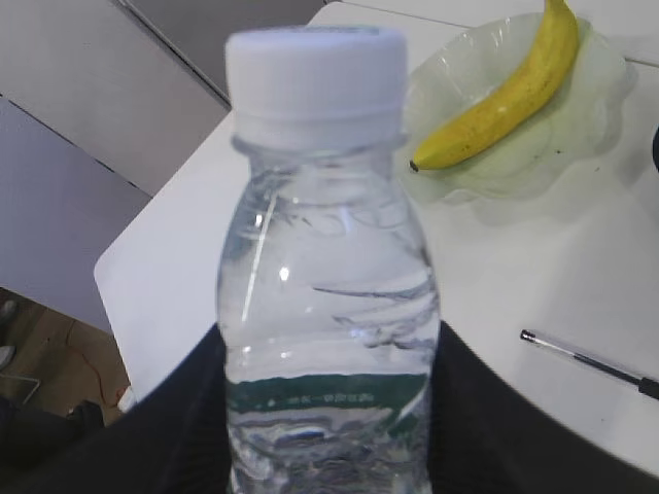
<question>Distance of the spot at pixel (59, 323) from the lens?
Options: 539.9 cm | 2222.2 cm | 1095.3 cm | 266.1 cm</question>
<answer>266.1 cm</answer>
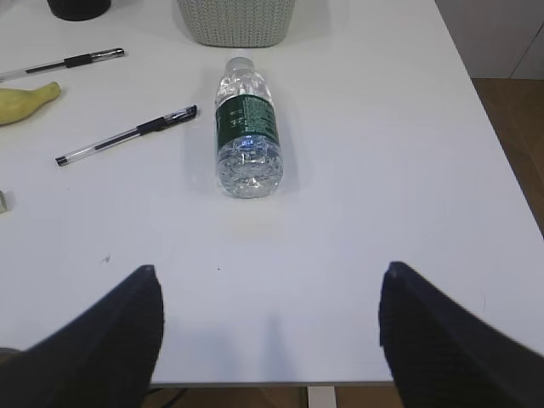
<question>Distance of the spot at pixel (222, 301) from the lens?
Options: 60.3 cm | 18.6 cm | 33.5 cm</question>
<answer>33.5 cm</answer>
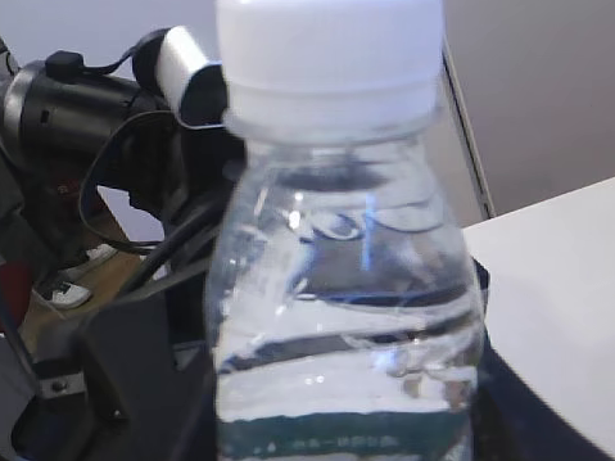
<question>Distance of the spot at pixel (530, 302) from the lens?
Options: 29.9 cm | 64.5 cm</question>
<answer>64.5 cm</answer>
